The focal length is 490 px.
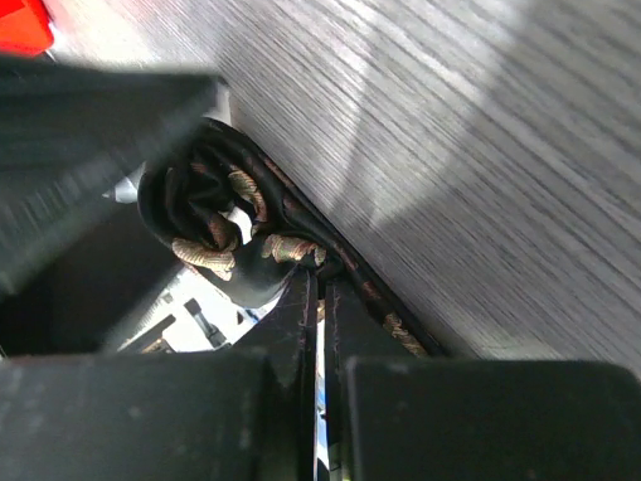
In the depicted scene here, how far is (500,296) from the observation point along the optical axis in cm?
9.3

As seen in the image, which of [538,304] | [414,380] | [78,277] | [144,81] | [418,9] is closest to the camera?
[414,380]

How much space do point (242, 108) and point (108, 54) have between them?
0.14 meters

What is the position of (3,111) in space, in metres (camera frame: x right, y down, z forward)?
(-0.075, -0.031, 0.117)

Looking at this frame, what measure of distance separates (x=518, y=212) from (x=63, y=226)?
0.10 metres

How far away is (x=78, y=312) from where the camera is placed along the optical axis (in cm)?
16.3

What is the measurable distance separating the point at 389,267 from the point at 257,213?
0.146ft

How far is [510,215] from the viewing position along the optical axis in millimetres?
77

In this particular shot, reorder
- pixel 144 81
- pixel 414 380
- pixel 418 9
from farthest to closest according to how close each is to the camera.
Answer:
pixel 144 81 → pixel 418 9 → pixel 414 380

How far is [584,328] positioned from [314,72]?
0.07 metres

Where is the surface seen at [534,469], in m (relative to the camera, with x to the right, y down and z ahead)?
(0.013, 0.014, 0.030)

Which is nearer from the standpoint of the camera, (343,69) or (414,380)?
(414,380)

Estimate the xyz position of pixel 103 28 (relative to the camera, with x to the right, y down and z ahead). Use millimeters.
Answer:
(-93, -91, 210)

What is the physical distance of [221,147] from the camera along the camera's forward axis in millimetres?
150

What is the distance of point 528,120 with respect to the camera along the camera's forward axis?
0.204 ft

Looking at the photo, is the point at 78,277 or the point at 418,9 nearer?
the point at 418,9

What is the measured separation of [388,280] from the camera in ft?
0.44

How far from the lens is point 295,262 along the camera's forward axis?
0.14m

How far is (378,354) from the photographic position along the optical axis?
8.4cm

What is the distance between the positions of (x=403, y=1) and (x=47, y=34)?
12.14 inches

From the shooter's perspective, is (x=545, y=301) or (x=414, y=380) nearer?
(x=414, y=380)

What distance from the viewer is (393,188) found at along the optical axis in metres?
0.10

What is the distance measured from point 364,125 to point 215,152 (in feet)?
0.23
